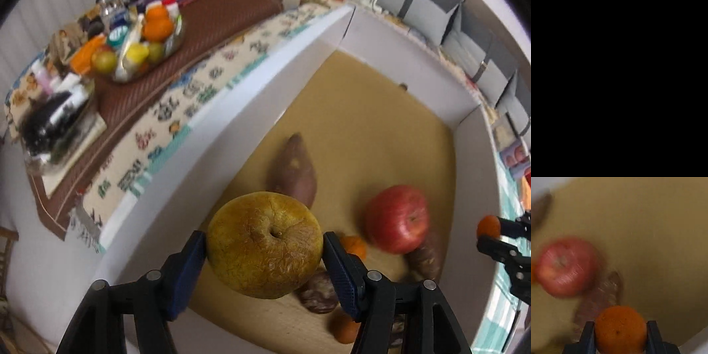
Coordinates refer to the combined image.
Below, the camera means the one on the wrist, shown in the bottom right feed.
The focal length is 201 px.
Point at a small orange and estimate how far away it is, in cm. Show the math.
Position in the image: (621, 333)
Edges: (595, 333), (647, 333)
Size in pixels = 647 - 595 = 52 px
Real size ≈ 2.9 cm
Distance from the camera = focal length * real size / size in pixels = 201 * 2.9 / 52 = 11.2 cm
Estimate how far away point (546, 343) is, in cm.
21.6
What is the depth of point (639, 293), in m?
0.229
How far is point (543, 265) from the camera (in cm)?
19.3
